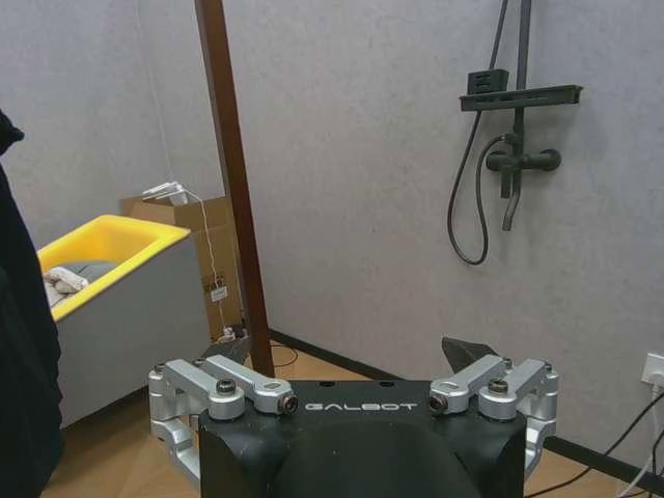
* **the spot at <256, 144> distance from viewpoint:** 1.907 meters
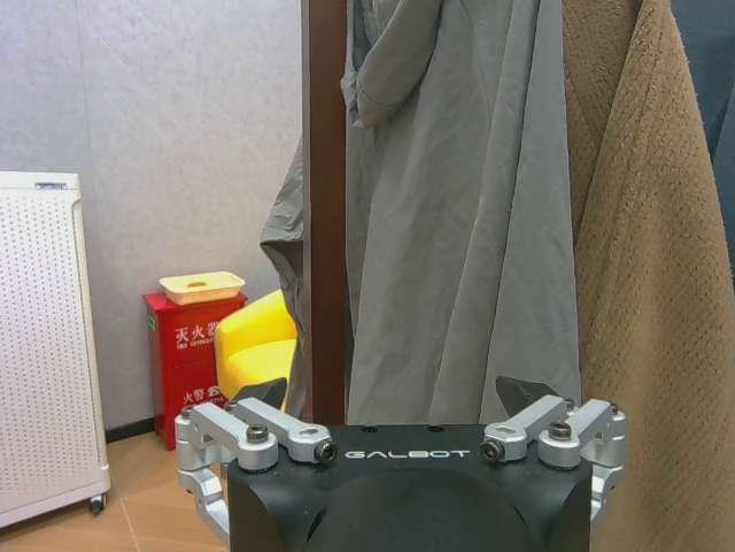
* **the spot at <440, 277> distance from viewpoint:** 0.300 meters
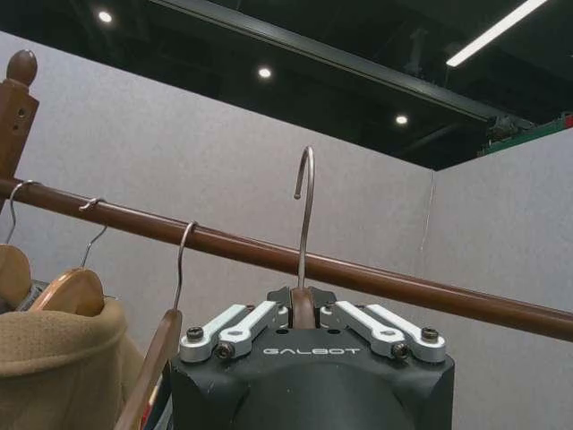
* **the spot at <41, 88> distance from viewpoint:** 1.721 meters
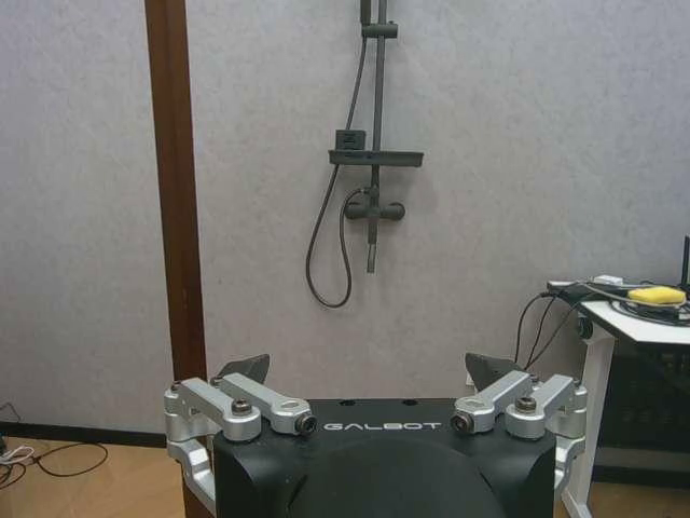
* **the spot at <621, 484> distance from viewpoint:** 1.526 meters
